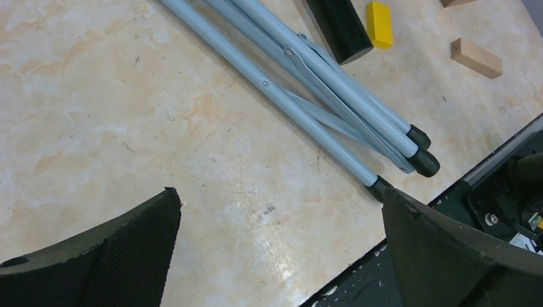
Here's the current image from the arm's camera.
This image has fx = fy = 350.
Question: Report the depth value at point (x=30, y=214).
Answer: 8.7 inches.

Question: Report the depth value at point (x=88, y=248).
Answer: 3.3 inches.

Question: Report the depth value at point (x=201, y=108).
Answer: 11.1 inches.

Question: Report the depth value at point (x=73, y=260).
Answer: 3.0 inches.

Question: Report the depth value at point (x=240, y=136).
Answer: 11.4 inches.

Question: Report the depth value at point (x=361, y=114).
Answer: 11.1 inches.

